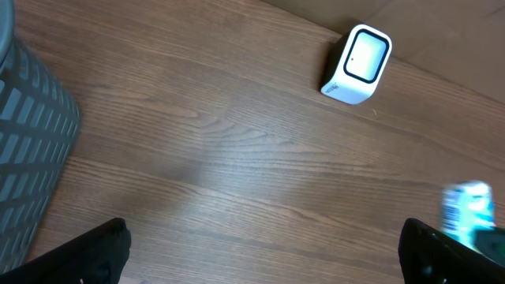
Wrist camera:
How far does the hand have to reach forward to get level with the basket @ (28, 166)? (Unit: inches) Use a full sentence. Counting only the direction the gripper points, the basket @ (28, 166) is ahead of the jaw tips by 5.9 inches.
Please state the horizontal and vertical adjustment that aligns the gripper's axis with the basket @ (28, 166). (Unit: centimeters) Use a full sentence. The in-plane displacement from the gripper axis to the basket @ (28, 166) amounts to 23.0 centimeters to the left and 6.3 centimeters down.
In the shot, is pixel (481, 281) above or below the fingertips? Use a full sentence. Pixel (481, 281) appears below the fingertips in the shot.
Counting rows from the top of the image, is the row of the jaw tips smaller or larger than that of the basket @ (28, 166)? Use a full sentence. The row number is larger for the jaw tips.
